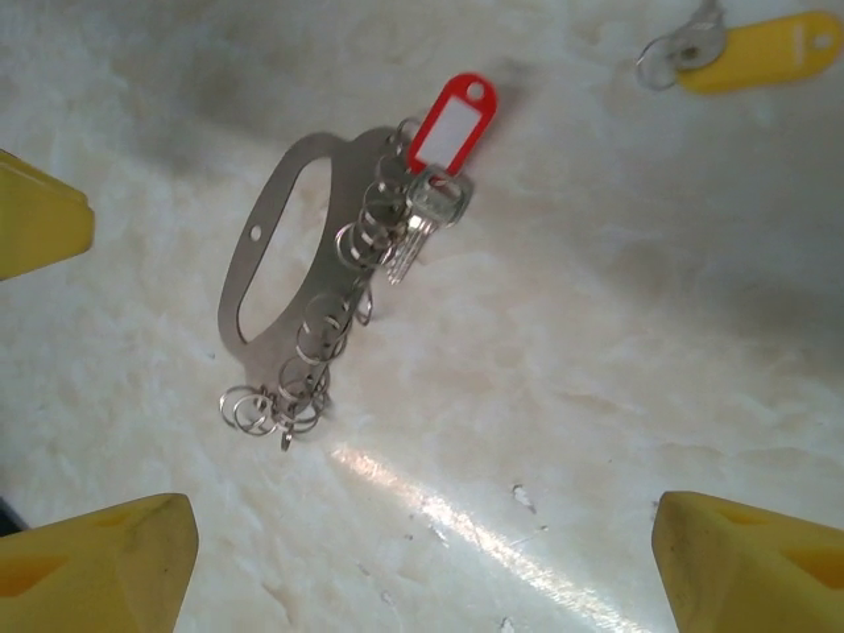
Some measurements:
Seen from the camera, is the motion right or left when the hand shifts sideways from where the yellow tag at x=757, y=50 is to where the red tag at x=450, y=125 is?
=> left
A speaker who always confuses left and right asks for 'the left one' of the red tag at x=450, y=125 and the yellow tag at x=757, y=50 in this picture. Which do they actually want, the red tag at x=450, y=125 or the yellow tag at x=757, y=50?
=> the yellow tag
